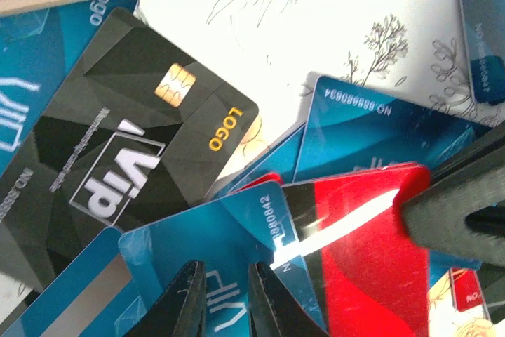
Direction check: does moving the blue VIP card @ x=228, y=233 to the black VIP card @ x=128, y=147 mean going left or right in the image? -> left
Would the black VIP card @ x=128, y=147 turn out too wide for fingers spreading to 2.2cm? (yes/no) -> yes
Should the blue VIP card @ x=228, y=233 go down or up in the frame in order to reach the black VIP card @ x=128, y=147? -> up
